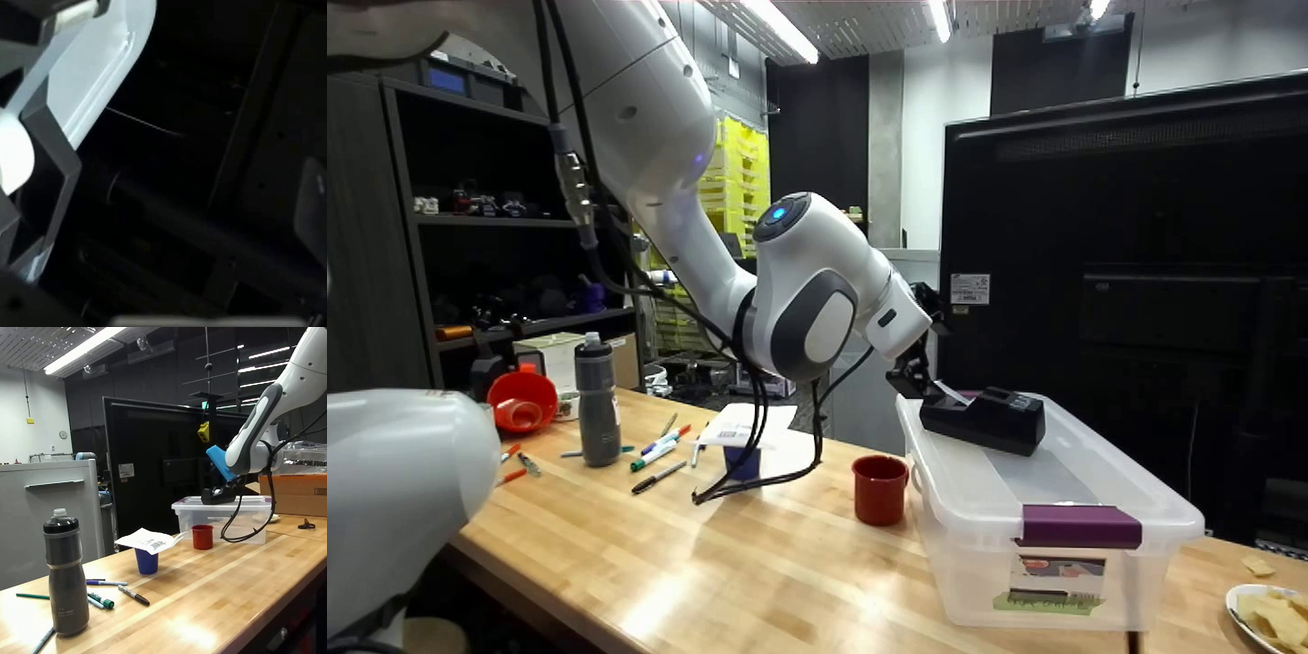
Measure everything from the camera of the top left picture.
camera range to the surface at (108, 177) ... 84.4 centimeters.
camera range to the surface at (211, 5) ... 72.3 centimeters.
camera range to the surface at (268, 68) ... 72.2 centimeters.
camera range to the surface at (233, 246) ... 80.3 centimeters.
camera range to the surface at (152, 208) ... 83.6 centimeters.
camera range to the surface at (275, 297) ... 80.3 centimeters.
